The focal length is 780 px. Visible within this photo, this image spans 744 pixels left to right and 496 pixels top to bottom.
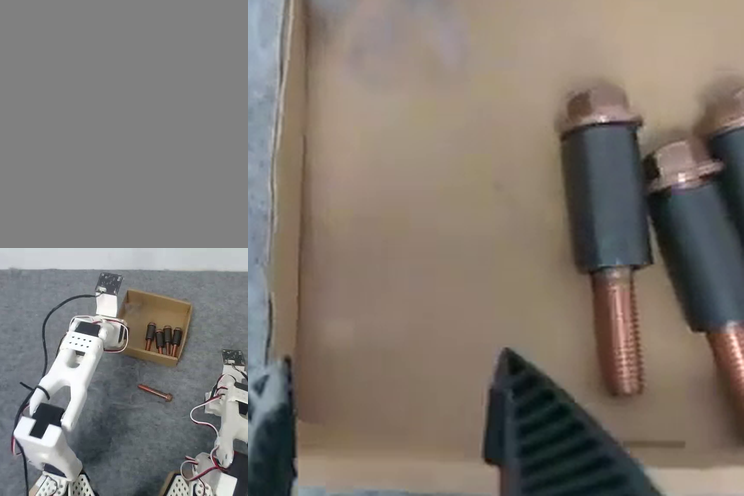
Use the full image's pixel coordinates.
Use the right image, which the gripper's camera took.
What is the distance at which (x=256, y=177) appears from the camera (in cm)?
22.1

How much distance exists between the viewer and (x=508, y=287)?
0.23m

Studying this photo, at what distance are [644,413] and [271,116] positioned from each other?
0.453ft

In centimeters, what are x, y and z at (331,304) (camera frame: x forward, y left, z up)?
(21.9, 4.7, -1.6)

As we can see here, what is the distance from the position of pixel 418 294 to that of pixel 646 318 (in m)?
0.07

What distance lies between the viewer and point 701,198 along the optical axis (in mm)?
227

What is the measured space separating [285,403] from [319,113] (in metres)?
0.13

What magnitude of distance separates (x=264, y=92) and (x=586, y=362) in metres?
0.12

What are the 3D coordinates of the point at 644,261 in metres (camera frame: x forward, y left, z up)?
(0.220, -0.040, -0.004)

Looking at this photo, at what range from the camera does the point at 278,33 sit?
227mm

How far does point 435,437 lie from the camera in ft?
0.71

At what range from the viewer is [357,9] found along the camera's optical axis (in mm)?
235

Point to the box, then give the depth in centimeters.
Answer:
(434,223), 22.9 centimeters

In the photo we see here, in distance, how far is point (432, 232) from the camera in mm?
228

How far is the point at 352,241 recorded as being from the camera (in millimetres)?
223
